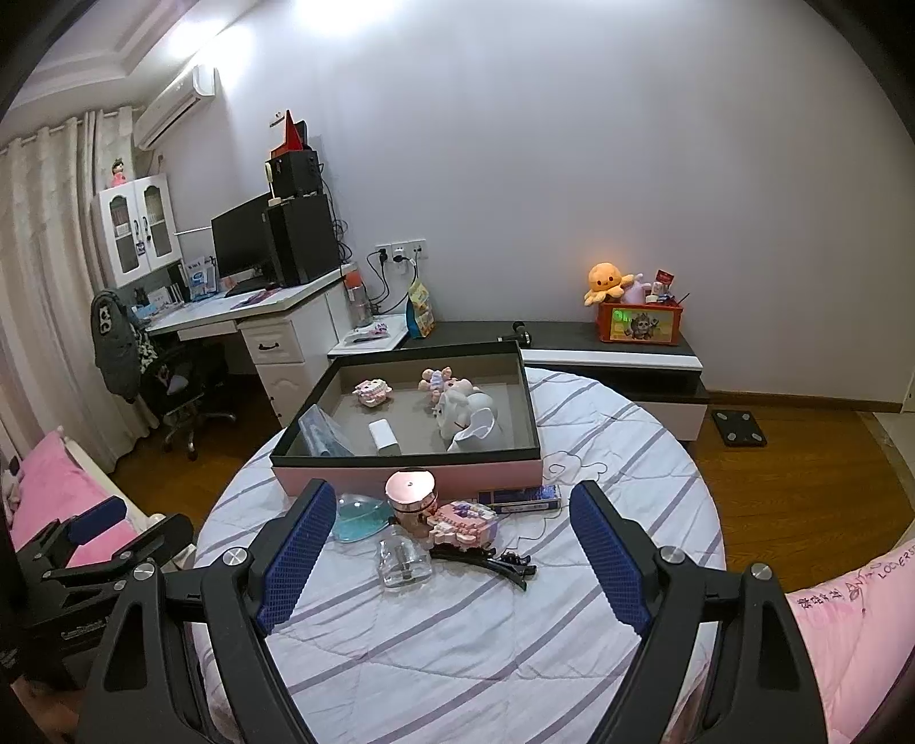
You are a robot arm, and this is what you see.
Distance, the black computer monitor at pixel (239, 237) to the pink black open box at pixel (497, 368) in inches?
66.0 inches
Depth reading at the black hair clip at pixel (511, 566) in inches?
10.0 inches
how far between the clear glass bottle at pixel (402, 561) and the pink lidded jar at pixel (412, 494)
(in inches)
2.4 inches
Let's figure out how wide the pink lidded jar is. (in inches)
1.5 inches
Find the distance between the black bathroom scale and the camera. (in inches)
48.2 inches
